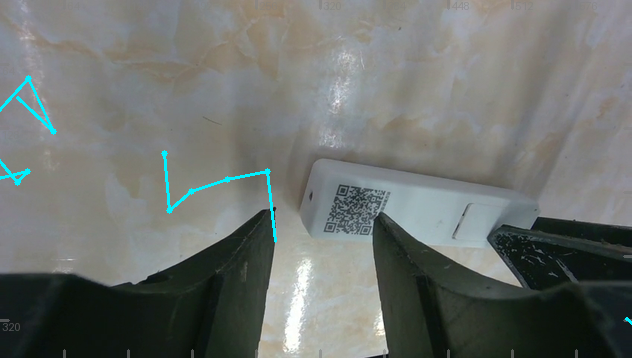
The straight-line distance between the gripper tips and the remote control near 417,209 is 5.3 centimetres.
